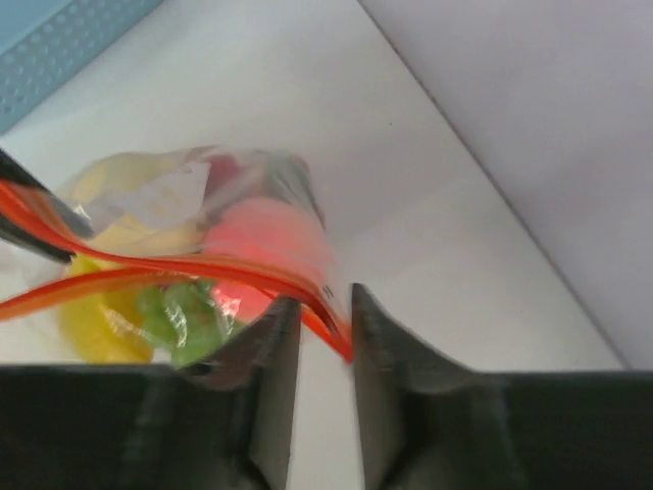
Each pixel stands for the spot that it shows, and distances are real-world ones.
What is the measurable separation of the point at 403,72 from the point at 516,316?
0.33 metres

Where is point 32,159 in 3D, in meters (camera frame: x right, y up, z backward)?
(-0.297, 0.085, -0.394)

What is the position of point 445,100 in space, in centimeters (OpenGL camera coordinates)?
(14.4, 17.9, -49.3)

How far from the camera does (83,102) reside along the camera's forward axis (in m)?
0.42

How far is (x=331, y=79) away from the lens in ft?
1.58

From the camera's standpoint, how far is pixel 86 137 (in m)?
0.41

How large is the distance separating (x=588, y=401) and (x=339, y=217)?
41.0 cm

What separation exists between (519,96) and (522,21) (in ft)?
0.23

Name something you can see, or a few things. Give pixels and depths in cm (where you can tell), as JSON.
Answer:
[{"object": "label", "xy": [168, 199]}, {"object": "basket", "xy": [61, 52], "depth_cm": 38.9}, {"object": "bag", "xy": [260, 174]}]

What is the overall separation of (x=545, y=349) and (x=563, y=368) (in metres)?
0.03

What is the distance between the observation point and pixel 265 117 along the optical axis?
1.487 ft

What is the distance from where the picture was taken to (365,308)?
0.11 m

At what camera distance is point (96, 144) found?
1.344ft

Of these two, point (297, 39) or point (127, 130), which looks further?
point (297, 39)

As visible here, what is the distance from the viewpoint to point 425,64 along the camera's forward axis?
1.598 ft

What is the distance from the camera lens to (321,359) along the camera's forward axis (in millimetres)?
393

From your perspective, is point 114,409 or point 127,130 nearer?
point 114,409

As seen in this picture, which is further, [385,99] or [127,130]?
[385,99]
